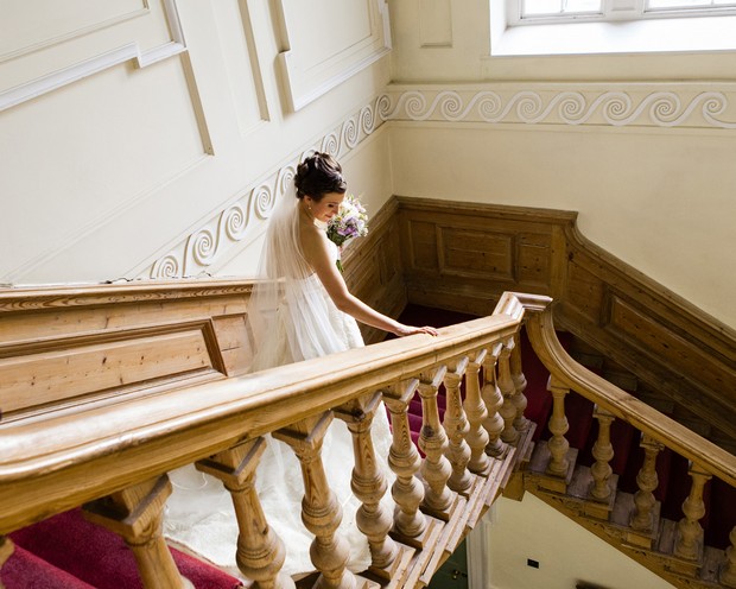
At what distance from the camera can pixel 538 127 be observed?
4496 millimetres

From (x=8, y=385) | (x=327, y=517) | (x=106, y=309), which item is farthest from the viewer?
(x=106, y=309)

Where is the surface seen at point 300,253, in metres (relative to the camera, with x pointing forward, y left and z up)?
(2.91, 0.30, 0.18)

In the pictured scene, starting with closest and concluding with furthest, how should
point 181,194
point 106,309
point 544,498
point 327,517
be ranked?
point 327,517 → point 106,309 → point 181,194 → point 544,498

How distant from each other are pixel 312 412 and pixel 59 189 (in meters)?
1.70

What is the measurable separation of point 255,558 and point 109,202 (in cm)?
185

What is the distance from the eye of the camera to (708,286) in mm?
4395

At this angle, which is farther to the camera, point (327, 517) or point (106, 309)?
point (106, 309)

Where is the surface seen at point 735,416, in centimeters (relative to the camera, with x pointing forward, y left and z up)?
(448, -255, -84)

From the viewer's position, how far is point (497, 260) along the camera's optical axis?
16.9ft

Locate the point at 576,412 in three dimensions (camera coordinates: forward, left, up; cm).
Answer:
(441, -142, -81)

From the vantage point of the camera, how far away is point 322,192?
9.00 ft

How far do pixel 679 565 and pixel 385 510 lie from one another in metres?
2.49

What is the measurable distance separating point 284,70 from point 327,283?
1375 millimetres

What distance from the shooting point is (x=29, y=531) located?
5.28 feet

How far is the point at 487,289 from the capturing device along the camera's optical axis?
208 inches

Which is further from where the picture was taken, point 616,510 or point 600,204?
point 600,204

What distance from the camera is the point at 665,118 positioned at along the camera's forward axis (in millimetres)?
4074

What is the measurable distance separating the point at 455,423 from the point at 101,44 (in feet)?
6.31

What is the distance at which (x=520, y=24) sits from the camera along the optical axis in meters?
4.65

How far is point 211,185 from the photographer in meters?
3.14

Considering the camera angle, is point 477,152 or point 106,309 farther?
point 477,152

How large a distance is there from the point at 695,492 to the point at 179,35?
3192 mm
